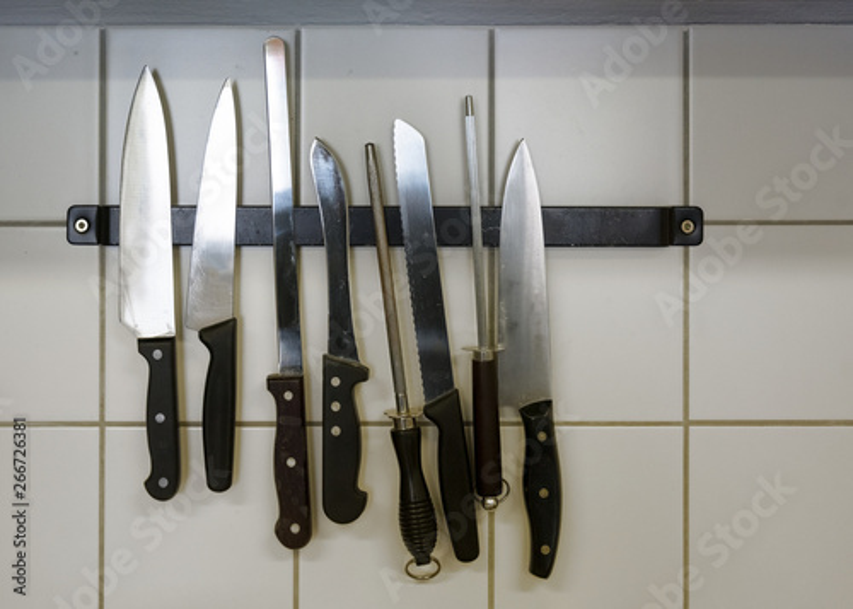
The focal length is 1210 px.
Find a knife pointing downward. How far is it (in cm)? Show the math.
Location: (529, 353)
Opposite edges: (519, 145), (546, 575)
Size in pixels = sqrt((546 - 519)**2 + (575 - 145)**2) = 431 px
Real size ~ 33.1 cm
Distance from the camera = focal length * real size / size in pixels = 1210 * 33.1 / 431 = 92.9 cm
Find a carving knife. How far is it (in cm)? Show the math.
Location: (285, 314)
Opposite edges: (275, 38), (295, 545)
Size in pixels = sqrt((295 - 275)**2 + (545 - 38)**2) = 507 px
Real size ~ 38.8 cm
Distance from the camera = focal length * real size / size in pixels = 1210 * 38.8 / 507 = 92.6 cm
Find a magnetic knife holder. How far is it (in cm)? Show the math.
Location: (446, 226)
Opposite edges: (67, 226), (702, 226)
Size in pixels = 702 - 67 = 635 px
Real size ~ 49.0 cm
Distance from the camera = focal length * real size / size in pixels = 1210 * 49.0 / 635 = 93.4 cm
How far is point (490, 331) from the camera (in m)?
0.941
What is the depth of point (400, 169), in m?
0.930
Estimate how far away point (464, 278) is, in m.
0.947
